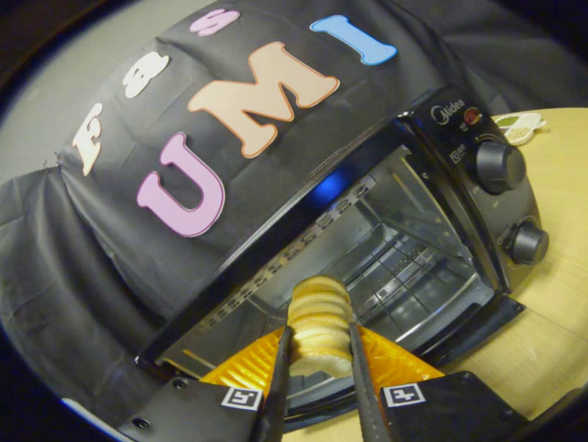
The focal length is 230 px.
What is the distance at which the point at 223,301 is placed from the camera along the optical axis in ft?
0.433

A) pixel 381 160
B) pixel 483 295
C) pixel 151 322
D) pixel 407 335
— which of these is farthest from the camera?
pixel 151 322

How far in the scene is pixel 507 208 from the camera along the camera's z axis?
108 millimetres

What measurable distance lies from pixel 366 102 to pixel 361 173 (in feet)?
1.962

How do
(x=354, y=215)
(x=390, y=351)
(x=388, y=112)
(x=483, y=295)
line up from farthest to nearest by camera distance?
(x=388, y=112) > (x=354, y=215) > (x=483, y=295) > (x=390, y=351)

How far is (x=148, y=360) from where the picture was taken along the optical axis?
0.133m

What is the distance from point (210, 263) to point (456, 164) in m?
0.757

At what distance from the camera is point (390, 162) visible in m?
0.120

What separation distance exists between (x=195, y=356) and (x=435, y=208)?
0.249m

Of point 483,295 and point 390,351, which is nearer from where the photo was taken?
point 390,351

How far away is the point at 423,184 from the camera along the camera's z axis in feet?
0.436

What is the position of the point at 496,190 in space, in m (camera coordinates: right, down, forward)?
(0.122, -0.025, 0.100)

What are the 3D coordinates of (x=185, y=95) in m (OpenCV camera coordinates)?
(-0.372, -0.478, 0.589)

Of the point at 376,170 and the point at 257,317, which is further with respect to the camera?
the point at 257,317

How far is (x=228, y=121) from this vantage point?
60.5 cm

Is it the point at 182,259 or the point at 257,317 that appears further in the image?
the point at 182,259

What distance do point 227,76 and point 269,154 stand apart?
1.126 feet

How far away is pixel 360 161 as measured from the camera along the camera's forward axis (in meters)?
0.113

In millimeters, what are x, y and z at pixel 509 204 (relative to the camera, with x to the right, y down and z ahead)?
(146, -17, 107)

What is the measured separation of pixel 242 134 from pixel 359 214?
1.473 ft

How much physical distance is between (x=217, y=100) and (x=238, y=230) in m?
0.469

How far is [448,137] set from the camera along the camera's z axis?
4.00 inches

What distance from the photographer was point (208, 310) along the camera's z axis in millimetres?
133
